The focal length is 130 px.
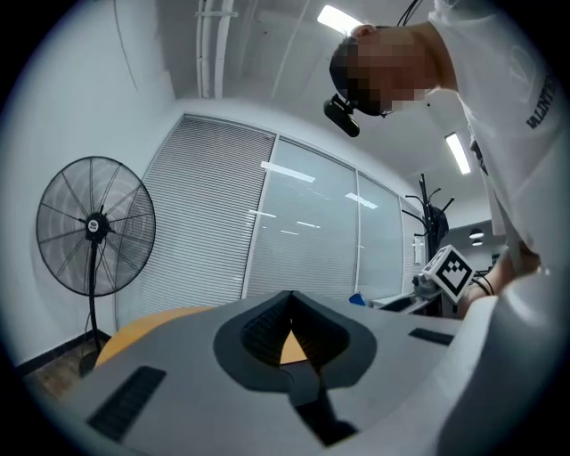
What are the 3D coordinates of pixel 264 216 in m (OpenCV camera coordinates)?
(-0.175, -0.081, 1.092)

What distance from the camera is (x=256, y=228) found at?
1.047 metres

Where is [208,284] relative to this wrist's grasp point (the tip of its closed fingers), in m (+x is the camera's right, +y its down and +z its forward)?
(-0.575, 0.372, 0.753)

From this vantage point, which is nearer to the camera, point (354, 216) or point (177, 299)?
point (177, 299)

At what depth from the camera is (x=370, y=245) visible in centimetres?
144.5

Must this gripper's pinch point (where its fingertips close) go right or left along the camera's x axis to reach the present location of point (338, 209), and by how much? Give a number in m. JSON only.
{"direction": "right", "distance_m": 0.550}

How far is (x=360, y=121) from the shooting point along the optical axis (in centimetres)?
178.6

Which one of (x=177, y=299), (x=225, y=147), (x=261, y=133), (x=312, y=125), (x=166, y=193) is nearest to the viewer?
(x=177, y=299)

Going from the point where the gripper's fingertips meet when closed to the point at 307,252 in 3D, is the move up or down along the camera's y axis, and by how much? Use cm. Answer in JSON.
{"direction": "down", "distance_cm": 17.3}

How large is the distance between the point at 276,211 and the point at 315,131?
1.271 m

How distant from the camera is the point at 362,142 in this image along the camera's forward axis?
1.835m

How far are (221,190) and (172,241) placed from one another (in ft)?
1.826

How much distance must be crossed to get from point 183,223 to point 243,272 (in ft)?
1.948

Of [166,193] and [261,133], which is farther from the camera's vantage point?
[261,133]

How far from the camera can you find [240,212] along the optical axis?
3.405ft

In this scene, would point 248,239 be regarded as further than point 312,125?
No

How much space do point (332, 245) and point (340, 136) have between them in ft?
5.228

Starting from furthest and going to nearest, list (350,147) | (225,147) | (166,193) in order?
(350,147) > (225,147) > (166,193)

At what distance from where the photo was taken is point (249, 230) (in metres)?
1.037

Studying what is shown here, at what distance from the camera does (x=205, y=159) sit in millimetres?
1014

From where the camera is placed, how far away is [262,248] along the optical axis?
103.9 centimetres

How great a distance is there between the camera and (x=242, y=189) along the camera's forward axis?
1.079 meters

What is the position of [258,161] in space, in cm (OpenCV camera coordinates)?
(-25.8, -61.2, 117.5)

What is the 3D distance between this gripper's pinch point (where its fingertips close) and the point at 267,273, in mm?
970

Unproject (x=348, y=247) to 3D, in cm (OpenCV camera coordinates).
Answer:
(65.2, 21.4, 132.3)

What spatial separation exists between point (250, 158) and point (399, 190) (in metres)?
2.548

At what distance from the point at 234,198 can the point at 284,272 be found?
2.387 ft
